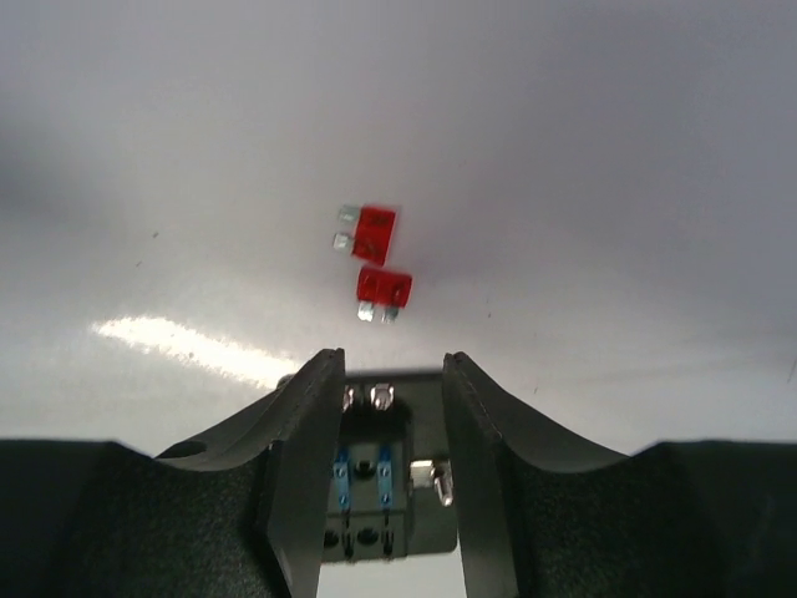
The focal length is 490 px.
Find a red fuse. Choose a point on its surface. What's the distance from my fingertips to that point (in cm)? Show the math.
Where the fingertips would meet: at (383, 361), depth ≈ 14.9 cm
Red fuse: at (386, 289), depth ≈ 17.4 cm
Ahead = object depth - fingertip depth = 17.4 - 14.9 = 2.5 cm
Right of the fingertips ≈ 0.0 cm
Down from the fingertips ≈ -2.2 cm
Straight-line distance = √(ahead² + right² + down²) = √(2.5² + 0.0² + (-2.2)²) = 3.3 cm
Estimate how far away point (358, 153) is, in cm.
16.1
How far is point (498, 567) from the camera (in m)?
0.072
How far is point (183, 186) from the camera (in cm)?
16.0
